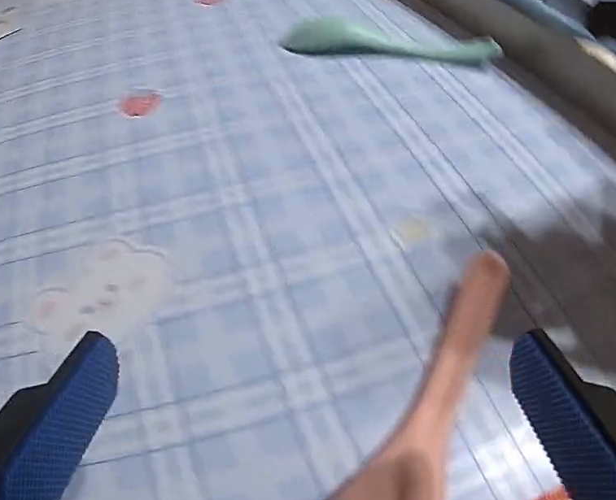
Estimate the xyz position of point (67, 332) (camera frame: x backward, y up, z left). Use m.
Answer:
(-0.183, -0.034, 0.095)

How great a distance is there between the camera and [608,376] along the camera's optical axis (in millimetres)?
170

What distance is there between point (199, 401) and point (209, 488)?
0.032 m

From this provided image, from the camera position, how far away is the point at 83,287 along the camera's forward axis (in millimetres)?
197

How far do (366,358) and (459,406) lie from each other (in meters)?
0.038

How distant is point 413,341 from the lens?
0.606 ft

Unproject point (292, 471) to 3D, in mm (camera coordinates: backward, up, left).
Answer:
(-153, -73, 5)

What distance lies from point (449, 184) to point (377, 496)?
154 mm

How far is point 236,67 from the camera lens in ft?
1.013

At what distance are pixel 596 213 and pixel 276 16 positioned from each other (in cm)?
27.4

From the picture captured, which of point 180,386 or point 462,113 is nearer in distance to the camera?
point 180,386

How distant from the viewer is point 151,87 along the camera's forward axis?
0.961 ft

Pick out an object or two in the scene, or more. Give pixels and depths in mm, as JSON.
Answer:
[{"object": "tablecloth", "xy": [236, 183], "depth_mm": 239}, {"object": "pink spoon", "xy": [403, 443], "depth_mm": 154}, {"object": "metal tray", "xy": [545, 45], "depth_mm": 289}]

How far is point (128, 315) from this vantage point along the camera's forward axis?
0.190 m

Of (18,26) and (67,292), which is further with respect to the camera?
(18,26)

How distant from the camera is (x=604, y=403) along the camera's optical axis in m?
0.081

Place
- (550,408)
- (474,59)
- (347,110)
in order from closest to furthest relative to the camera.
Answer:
(550,408)
(347,110)
(474,59)

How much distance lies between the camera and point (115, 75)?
0.999ft
